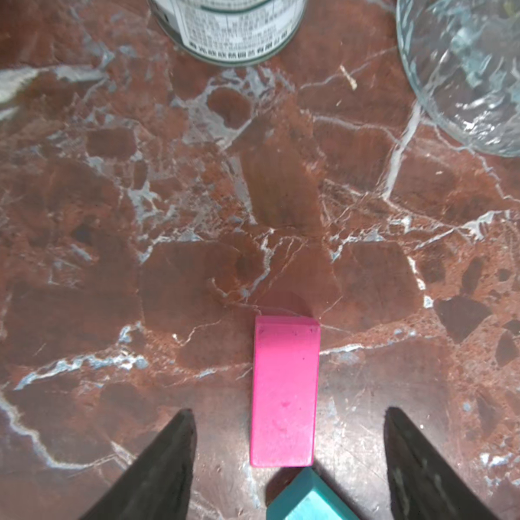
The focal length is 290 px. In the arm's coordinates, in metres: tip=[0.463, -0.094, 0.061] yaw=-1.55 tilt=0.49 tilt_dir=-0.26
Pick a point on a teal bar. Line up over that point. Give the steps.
Teal bar: at (307, 501)
Spot straight below the gripper: (278, 381)
Gap right in the picture ≈ 0.013 m
Gap up in the picture ≈ -0.052 m
Picture right, in the arm's axes = (cos(yaw), sin(yaw)) = (cos(-1.55), sin(-1.55)) = (0.021, -1.000)
Picture up, in the arm's axes = (-sin(yaw), cos(yaw)) = (1.000, 0.021)
Move = gap right * picture right + gap up * picture up = 0.013 * (0.021, -1.000) + (-0.052) * (1.000, 0.021) = (-0.052, -0.014) m
Goal = tip + move = (0.463, -0.094) + (-0.052, -0.014) = (0.411, -0.108) m
Length of the move = sqrt((-0.052)^2 + (-0.014)^2) = 0.054 m
Lined up before the move (within 0.02 m)? 0.054 >= 0.02, so no
